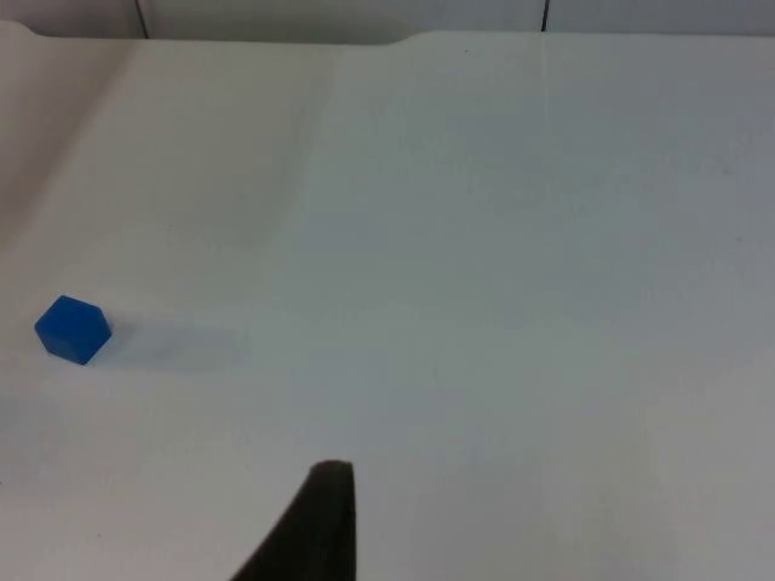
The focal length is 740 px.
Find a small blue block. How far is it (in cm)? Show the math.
Location: (74, 329)
Endpoints: (50, 308), (97, 350)
Apparent size = sqrt((97 - 50)**2 + (350 - 308)**2) = 63 px
True size ~ 3.9 cm
Depth = focal length * true size / apparent size = 740 * 3.9 / 63 = 45.8 cm
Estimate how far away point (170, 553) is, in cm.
39.6
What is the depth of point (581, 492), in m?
0.415
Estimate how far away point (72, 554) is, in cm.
39.7
